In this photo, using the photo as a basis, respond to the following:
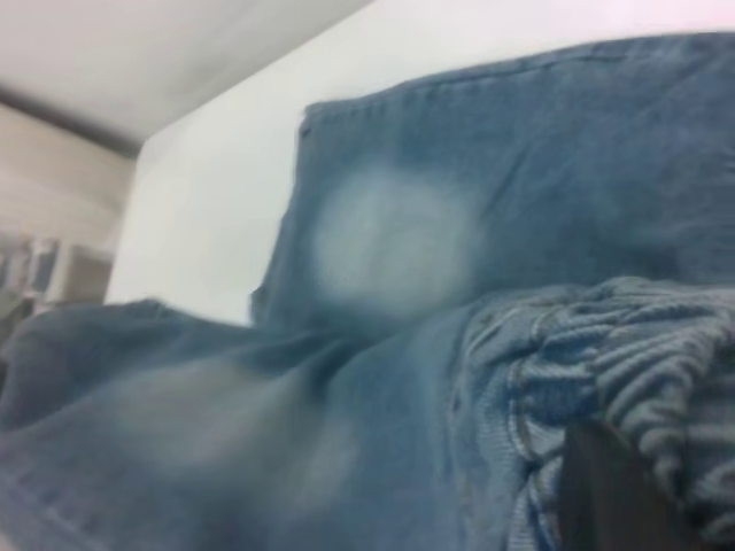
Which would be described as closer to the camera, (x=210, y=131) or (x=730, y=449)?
(x=730, y=449)

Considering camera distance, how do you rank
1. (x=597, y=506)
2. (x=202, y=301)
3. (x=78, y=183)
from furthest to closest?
(x=78, y=183) > (x=202, y=301) > (x=597, y=506)

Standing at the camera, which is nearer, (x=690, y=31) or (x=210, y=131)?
(x=690, y=31)

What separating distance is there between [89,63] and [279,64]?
271 millimetres

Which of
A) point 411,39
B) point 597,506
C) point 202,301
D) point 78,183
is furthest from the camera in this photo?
point 78,183

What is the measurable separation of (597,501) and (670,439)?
33 millimetres

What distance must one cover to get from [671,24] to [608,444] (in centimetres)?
31.3

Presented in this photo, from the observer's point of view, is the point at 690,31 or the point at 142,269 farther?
the point at 142,269

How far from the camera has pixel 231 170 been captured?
76.6 cm

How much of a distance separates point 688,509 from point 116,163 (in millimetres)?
1047

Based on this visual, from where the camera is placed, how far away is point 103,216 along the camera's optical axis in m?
1.046

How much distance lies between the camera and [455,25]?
50.2cm

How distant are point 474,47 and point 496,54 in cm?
2.5

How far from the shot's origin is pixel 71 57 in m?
0.842

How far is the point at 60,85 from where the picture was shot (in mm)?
915

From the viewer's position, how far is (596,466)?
0.346ft

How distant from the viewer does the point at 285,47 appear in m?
0.753

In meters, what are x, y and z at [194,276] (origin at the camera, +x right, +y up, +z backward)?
(-0.184, 0.007, -0.776)

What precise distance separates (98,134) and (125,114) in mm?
107

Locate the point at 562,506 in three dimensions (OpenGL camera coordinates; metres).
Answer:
(0.036, -0.040, -0.125)

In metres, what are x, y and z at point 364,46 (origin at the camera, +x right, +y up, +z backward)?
(0.003, 0.202, -0.602)

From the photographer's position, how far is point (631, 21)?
37.7 cm

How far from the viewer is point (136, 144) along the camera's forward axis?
1.065 m
